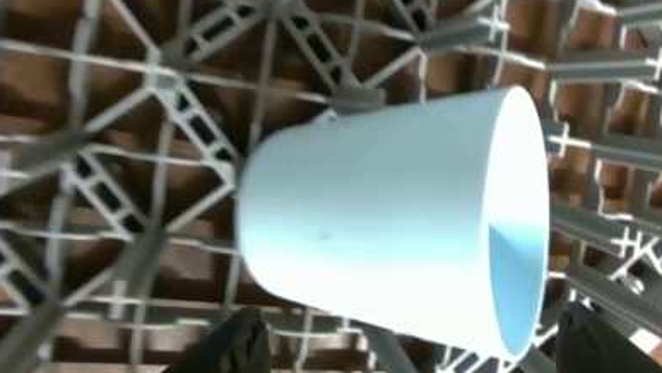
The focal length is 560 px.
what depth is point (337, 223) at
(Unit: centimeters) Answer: 15.0 cm
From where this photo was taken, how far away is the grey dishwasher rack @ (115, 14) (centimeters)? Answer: 24.8 cm
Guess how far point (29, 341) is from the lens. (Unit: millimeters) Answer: 226 mm
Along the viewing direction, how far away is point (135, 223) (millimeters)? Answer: 265 mm
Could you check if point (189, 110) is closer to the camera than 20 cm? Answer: no
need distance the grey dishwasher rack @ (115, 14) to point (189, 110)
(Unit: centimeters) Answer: 5.1 cm
